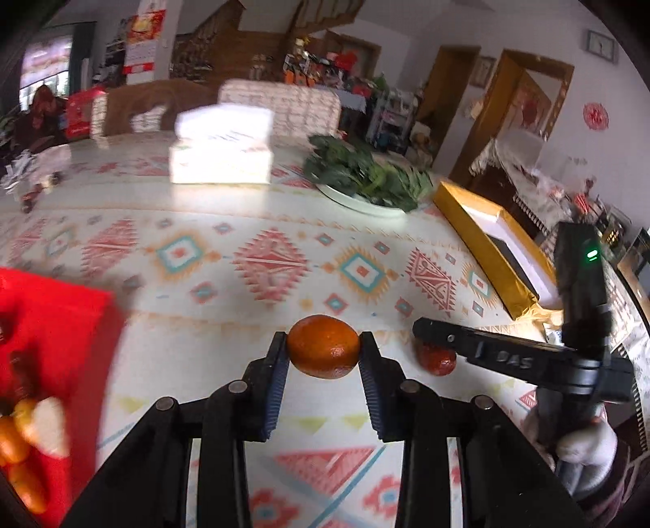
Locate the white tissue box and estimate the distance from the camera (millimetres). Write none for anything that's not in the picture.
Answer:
[222, 154], 281 mm
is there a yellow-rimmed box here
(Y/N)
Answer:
Y.
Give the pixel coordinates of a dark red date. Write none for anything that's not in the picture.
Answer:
[437, 362]
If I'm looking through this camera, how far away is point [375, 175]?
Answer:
333 mm.
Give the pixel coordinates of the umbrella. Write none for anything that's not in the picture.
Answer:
none
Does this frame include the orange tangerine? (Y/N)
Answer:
Y.
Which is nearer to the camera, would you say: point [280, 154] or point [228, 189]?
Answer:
Point [228, 189].
